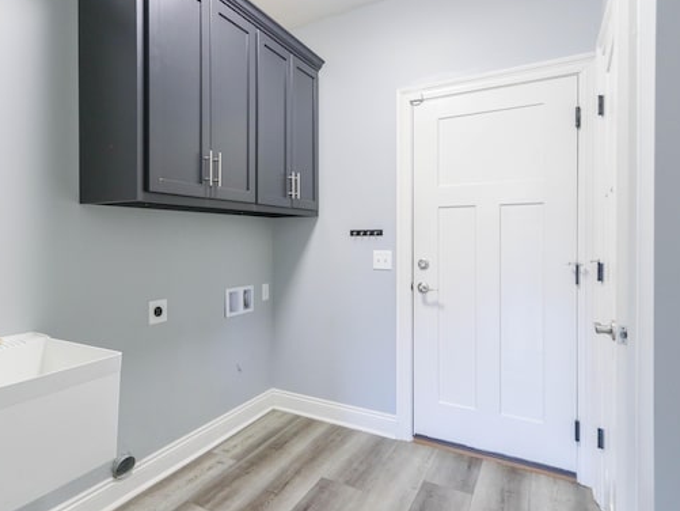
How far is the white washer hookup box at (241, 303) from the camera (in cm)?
266.2
